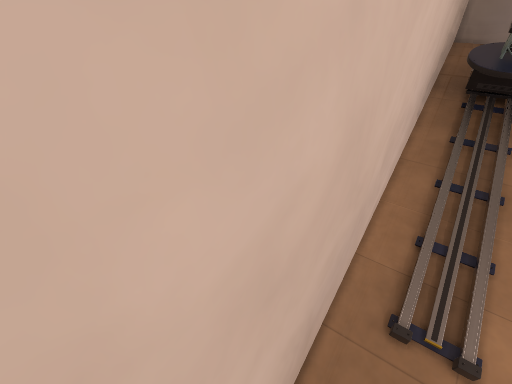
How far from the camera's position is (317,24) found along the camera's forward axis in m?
0.251

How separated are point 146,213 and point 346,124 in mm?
383

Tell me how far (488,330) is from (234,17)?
1476 millimetres

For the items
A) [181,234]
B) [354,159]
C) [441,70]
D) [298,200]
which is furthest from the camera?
[441,70]

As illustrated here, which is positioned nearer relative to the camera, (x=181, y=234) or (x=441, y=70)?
(x=181, y=234)

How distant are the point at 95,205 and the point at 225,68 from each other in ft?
0.365

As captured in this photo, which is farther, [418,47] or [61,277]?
[418,47]

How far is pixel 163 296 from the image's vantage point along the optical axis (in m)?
0.196

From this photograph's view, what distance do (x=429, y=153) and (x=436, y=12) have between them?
1063mm

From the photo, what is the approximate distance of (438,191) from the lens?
1.547 m

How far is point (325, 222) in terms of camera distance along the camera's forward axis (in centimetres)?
56.3

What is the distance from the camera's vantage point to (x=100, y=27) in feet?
0.348

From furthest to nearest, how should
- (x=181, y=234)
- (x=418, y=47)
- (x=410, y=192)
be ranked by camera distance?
(x=410, y=192) > (x=418, y=47) > (x=181, y=234)

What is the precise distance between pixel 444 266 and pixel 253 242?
52.16 inches

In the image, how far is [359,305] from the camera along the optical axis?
1.213 metres

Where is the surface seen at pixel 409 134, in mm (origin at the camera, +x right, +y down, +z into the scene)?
(1050, -393, 1827)

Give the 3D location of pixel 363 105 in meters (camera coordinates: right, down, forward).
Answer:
(0.201, -0.162, 0.500)

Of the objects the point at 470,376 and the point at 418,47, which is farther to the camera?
the point at 470,376

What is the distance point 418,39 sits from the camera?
78.0 cm

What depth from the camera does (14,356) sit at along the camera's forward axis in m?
0.121

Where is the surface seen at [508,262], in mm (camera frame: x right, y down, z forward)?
(1167, 326, 1235)

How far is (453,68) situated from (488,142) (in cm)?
104.2

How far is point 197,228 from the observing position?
20.2 centimetres
